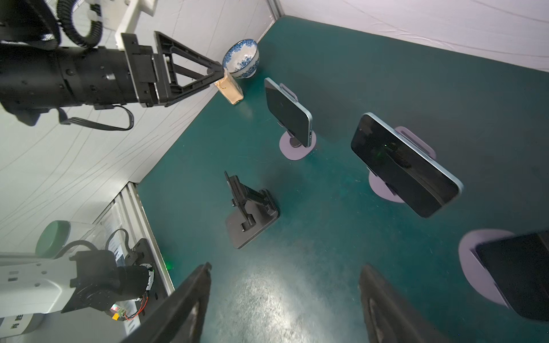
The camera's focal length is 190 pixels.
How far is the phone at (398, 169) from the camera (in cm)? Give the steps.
Physical span ≈ 7.0 cm
Edge pixels: (387, 185), (417, 146)
Apparent span = sqrt((417 - 387)^2 + (185 - 146)^2) = 49 px
Distance = focal length * physical span / apparent span = 190 * 7.0 / 49 = 27.1 cm
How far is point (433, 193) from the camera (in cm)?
23.2
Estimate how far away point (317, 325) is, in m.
0.30
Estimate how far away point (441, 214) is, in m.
0.29
